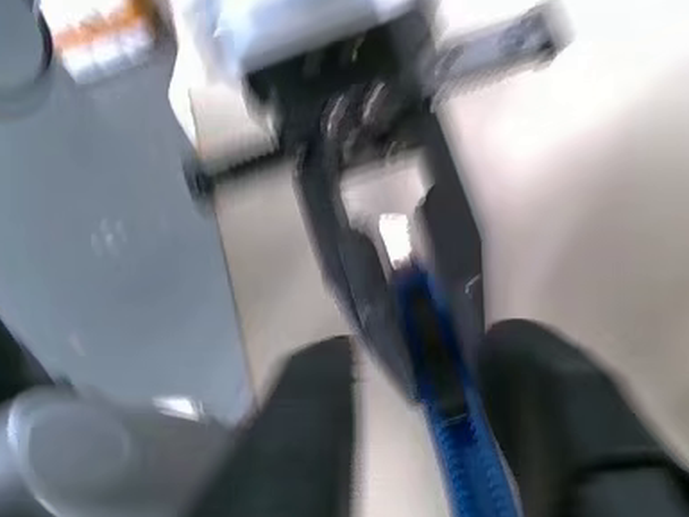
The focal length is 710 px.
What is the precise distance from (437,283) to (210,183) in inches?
2.61

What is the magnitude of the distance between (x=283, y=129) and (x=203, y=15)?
1.36 inches

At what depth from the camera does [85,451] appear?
0.359 metres

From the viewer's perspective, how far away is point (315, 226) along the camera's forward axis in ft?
0.555

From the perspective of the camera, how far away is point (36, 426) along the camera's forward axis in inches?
13.71

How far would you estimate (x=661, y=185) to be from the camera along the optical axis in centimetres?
24.9

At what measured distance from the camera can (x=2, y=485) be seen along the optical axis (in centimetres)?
32.0

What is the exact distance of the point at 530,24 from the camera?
161 millimetres

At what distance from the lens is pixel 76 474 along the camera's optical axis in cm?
34.9

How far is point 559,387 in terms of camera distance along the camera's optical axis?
0.072m

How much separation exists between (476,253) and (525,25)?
53 millimetres

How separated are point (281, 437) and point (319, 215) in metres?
0.104

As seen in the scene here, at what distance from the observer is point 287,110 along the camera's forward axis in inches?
5.70

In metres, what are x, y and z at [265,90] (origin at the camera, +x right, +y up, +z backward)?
(-0.014, 0.032, -0.137)

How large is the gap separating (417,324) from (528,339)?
7.7 cm

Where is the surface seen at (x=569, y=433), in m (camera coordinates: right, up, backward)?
(0.022, -0.017, -0.066)

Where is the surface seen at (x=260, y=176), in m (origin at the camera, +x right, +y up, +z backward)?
(-0.021, 0.021, -0.188)
